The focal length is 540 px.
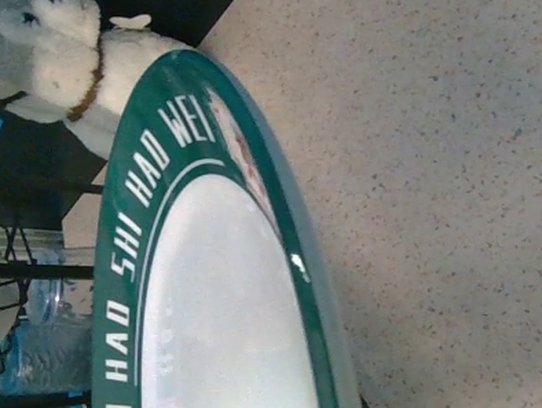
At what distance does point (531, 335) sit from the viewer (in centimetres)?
28.5

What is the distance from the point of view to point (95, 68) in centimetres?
49.3

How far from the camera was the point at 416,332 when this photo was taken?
13.63 inches

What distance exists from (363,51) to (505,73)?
0.123 metres

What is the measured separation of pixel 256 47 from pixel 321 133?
5.13 inches

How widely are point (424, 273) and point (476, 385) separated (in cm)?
7.8

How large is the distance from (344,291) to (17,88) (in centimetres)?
30.6

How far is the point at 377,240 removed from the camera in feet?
1.250

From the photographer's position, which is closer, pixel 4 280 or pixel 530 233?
pixel 530 233

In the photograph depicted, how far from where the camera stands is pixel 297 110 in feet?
1.524

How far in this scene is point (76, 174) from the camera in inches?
30.95

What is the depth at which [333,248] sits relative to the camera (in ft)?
1.359

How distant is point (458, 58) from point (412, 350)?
0.193 metres

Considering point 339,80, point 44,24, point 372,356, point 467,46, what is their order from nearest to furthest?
point 467,46 → point 372,356 → point 339,80 → point 44,24

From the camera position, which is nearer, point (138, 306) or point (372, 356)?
point (138, 306)

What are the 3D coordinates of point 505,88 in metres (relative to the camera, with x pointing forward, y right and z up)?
(0.318, 0.140, 0.069)

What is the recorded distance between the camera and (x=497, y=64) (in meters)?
0.324

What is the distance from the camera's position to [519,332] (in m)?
0.291

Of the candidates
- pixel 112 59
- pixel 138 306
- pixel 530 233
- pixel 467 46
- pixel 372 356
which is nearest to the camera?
pixel 138 306

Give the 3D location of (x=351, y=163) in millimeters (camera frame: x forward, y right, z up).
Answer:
(410, 61, 30)

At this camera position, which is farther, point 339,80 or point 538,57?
point 339,80

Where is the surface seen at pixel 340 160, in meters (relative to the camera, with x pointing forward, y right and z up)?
(0.420, 0.054, 0.033)

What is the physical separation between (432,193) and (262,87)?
0.717ft
